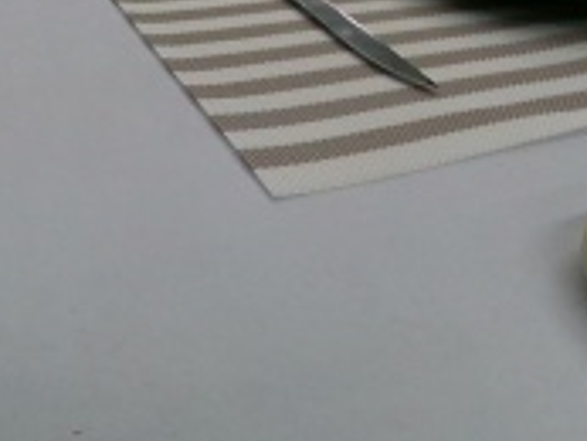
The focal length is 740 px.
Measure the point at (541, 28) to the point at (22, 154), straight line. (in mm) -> 247 mm.
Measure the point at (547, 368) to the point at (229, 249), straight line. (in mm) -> 86 mm.
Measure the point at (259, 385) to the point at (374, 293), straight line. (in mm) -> 45 mm.
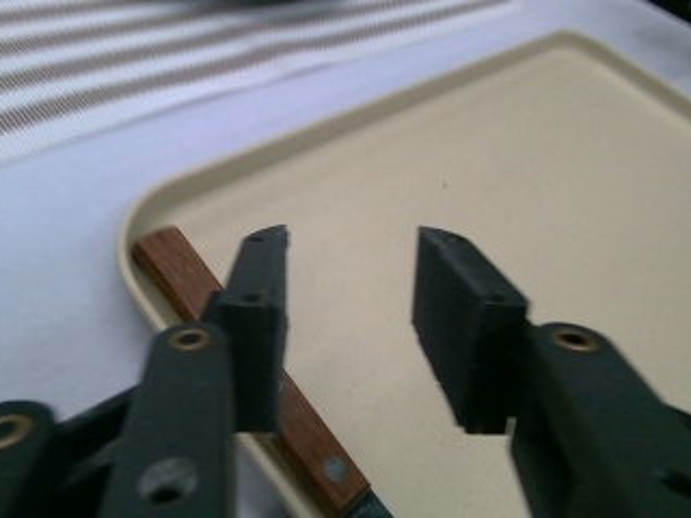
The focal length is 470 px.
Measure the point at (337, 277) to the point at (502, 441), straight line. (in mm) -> 77 mm.
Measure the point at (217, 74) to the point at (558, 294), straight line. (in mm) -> 185 mm.
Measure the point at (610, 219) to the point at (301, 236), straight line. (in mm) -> 167 mm.
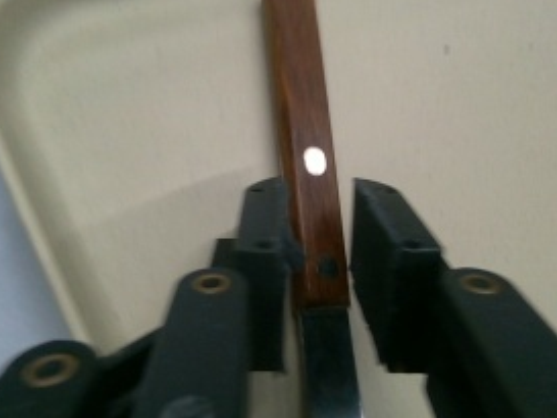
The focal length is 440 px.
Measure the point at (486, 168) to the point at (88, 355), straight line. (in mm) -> 137 mm.
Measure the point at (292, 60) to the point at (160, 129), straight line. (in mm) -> 39 mm.
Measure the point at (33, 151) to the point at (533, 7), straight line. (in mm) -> 201 mm.
